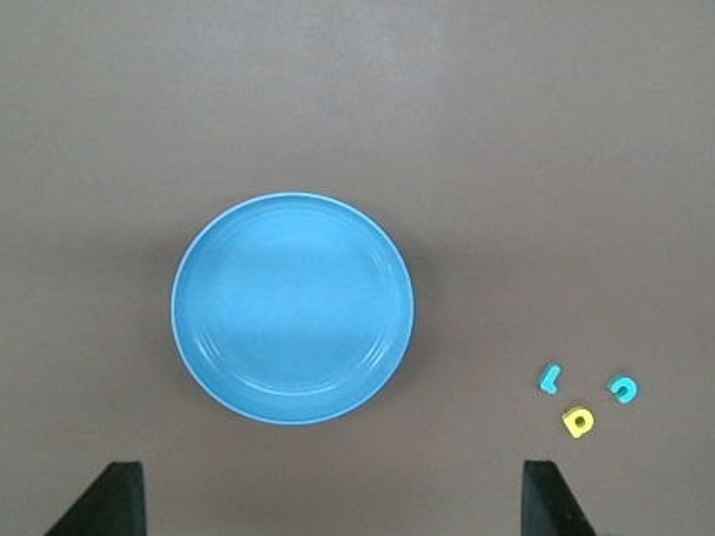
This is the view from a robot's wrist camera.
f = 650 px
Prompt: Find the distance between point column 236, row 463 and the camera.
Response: Around 0.590 metres

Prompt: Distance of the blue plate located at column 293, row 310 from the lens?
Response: Around 0.558 metres

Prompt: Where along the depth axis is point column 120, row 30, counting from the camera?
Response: Around 0.499 metres

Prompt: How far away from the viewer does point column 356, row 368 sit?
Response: Around 0.567 metres

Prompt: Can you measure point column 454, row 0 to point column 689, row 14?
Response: Around 0.204 metres

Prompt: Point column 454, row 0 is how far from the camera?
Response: Around 0.511 metres

